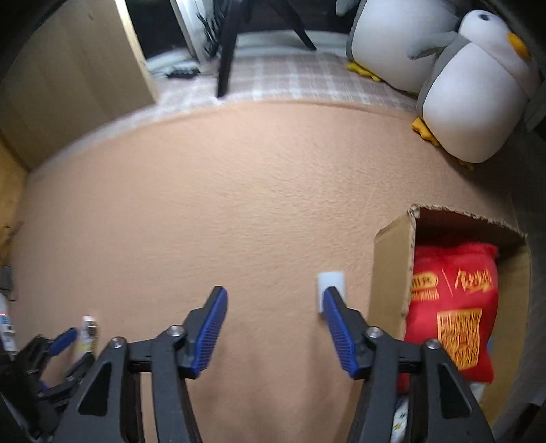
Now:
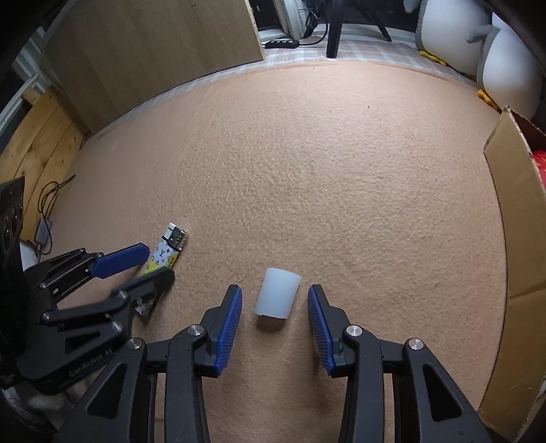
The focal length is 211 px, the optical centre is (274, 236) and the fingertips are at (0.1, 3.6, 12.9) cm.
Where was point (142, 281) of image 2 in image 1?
[78, 365]
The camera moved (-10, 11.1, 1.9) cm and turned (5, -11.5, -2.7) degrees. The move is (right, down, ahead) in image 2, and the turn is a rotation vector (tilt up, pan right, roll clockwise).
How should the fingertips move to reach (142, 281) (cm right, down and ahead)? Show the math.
Same point in image 1: (78, 365)
Lens distortion: too large to triangulate
Estimated depth ≈ 12.3 cm
Right of the camera ≈ -9.1 cm
Down from the camera ≈ 3.1 cm
From the fingertips = (right, down, depth) - fingertips = (-9.1, 3.1, 12.3) - (0.1, 3.6, 12.9) = (-9.2, -0.5, -0.6) cm
Between the fingers? no
